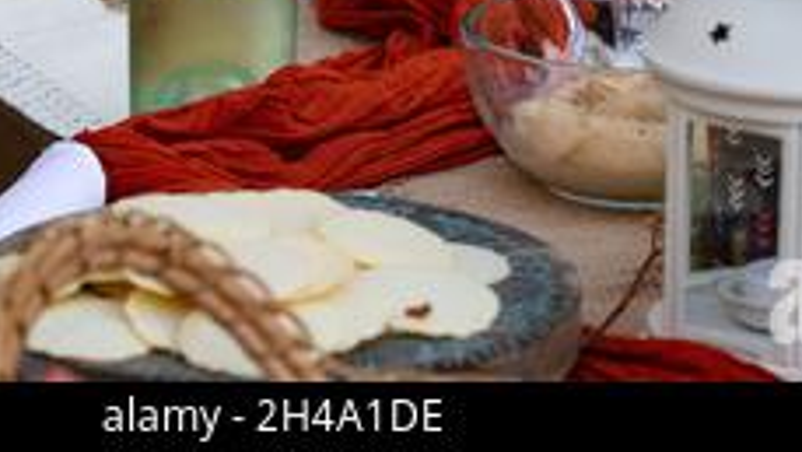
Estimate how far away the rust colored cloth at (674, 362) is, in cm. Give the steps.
Opposite edges: (568, 374), (776, 375)
Real size ≈ 7.7 cm
Size in the image = √((776 − 568)² + (375 − 374)²) = 208 px
Focal length ≈ 4080 px
Distance from the camera = focal length × real size ÷ size in the image = 4080 × 7.7 ÷ 208 = 151.0 cm
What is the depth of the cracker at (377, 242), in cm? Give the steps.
Opposite edges: (319, 231), (450, 249)
Real size ≈ 5.0 cm
Size in the image = √((450 − 319)² + (249 − 231)²) = 132 px
Distance from the camera = focal length × real size ÷ size in the image = 4080 × 5.0 ÷ 132 = 154.5 cm
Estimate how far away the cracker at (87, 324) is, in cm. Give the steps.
Opposite edges: (26, 341), (149, 348)
Real size ≈ 4.4 cm
Size in the image = √((149 − 26)² + (348 − 341)²) = 123 px
Distance from the camera = focal length × real size ÷ size in the image = 4080 × 4.4 ÷ 123 = 146.0 cm
